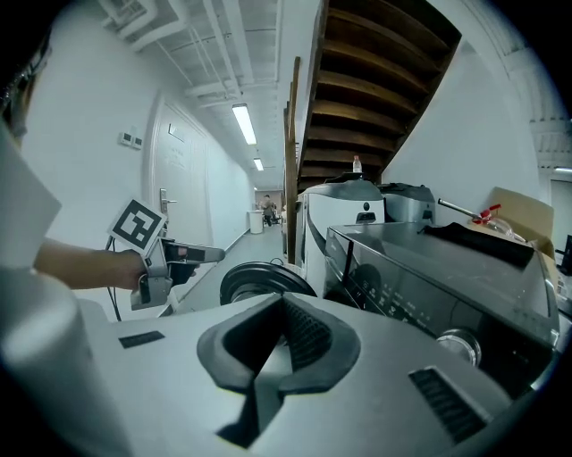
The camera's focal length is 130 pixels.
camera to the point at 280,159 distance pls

3.963m

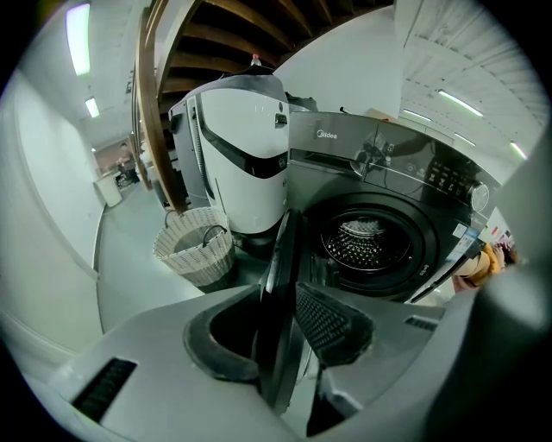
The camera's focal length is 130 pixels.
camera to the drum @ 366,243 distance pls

0.711m

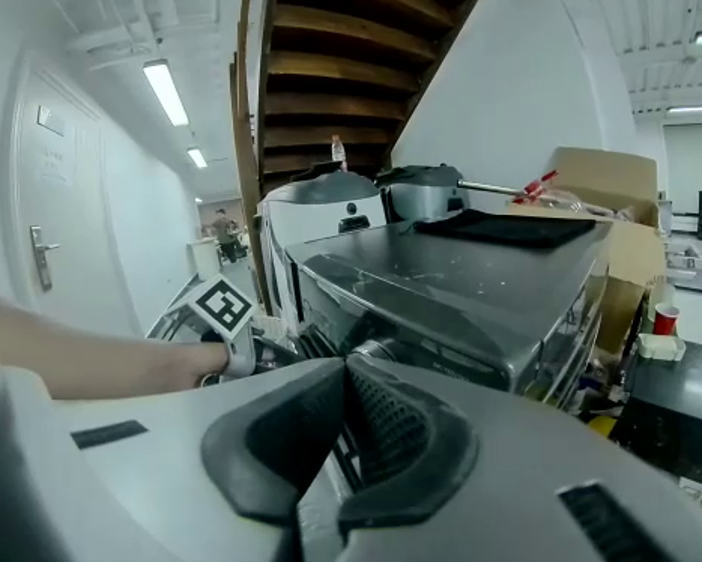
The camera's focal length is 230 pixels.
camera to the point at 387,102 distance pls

1.475m

